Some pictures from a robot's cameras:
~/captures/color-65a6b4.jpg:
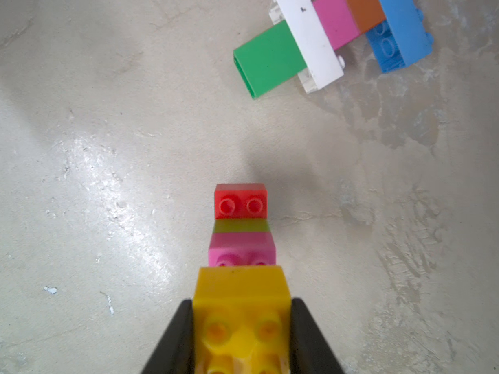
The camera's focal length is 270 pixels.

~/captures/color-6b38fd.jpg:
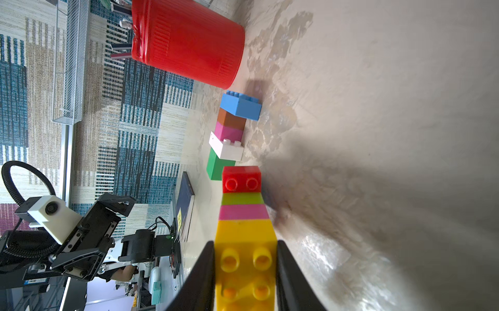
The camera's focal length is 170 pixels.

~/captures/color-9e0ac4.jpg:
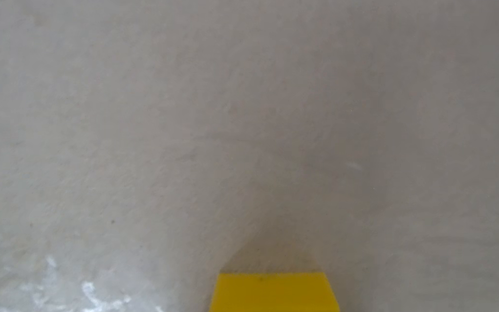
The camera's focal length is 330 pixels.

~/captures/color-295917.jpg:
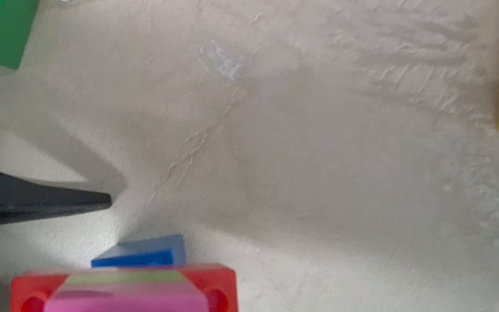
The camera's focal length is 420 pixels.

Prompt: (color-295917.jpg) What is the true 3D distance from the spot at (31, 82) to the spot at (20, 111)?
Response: 1.5 centimeters

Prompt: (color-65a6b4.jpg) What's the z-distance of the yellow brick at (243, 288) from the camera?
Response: 9.1 centimeters

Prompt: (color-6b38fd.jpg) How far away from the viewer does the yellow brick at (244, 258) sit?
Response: 8.2 centimeters

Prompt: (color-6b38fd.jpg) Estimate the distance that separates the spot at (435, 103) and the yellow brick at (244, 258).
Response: 11.2 centimeters

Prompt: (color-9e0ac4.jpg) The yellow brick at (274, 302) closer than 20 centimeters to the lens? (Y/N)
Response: Y

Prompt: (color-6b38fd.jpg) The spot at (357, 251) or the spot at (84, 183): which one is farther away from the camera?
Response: the spot at (84, 183)

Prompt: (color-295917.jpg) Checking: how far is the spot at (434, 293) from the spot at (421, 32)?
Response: 10.1 centimeters

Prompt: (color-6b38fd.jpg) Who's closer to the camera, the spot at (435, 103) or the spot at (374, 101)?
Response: the spot at (435, 103)

